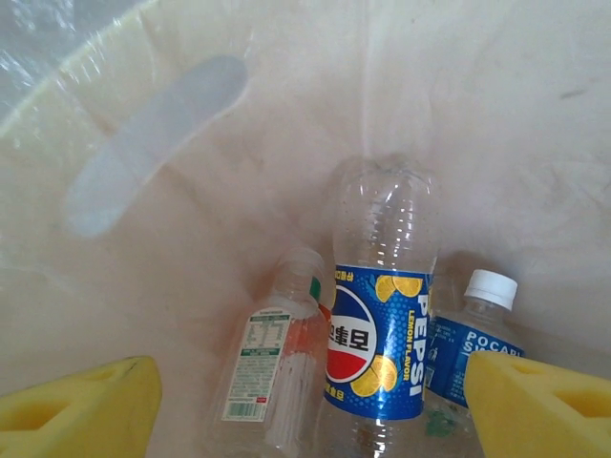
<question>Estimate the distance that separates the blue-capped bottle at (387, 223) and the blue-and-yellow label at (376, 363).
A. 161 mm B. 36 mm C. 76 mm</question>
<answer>C.</answer>
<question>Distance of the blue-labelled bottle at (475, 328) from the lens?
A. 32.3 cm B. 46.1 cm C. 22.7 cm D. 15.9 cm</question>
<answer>C.</answer>
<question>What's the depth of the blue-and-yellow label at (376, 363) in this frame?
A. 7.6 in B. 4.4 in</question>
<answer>A.</answer>
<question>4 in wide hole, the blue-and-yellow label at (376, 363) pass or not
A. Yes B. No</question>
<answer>A.</answer>
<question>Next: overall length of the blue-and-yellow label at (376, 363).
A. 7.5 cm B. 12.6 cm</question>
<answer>A.</answer>
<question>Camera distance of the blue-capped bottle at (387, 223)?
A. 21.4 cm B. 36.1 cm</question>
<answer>A.</answer>
